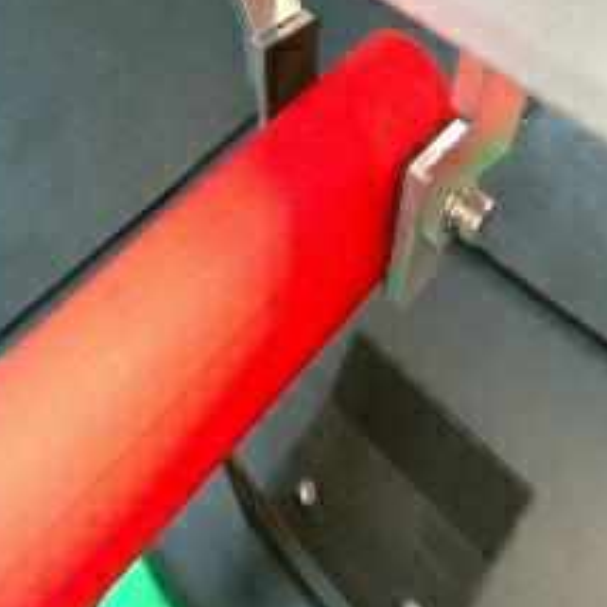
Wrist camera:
Prompt: Which lies at the greater depth: the point at (262, 449) or the point at (358, 174)?
1: the point at (358, 174)
2: the point at (262, 449)
Response: 2

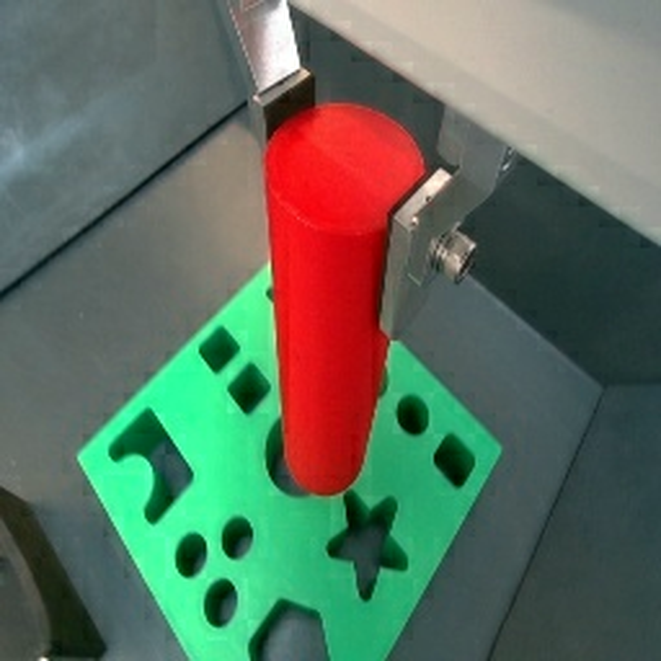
Prompt: Which lies at the greater depth: the point at (370, 176) or the point at (171, 535)?
1: the point at (370, 176)
2: the point at (171, 535)
Response: 2

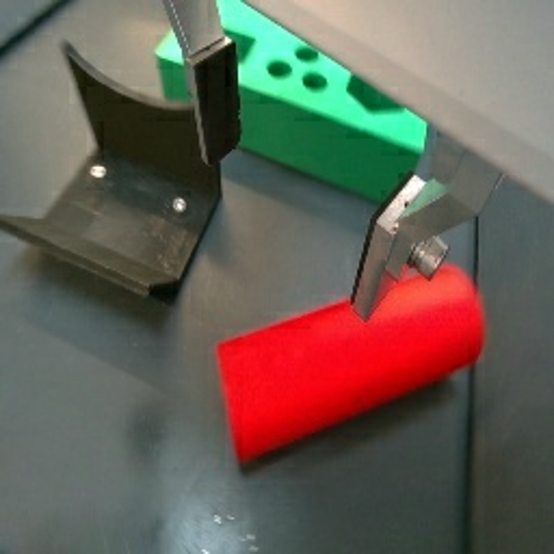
Prompt: Which lies at the greater depth: the point at (271, 156) or the point at (550, 410)?
1: the point at (550, 410)
2: the point at (271, 156)
Response: 2

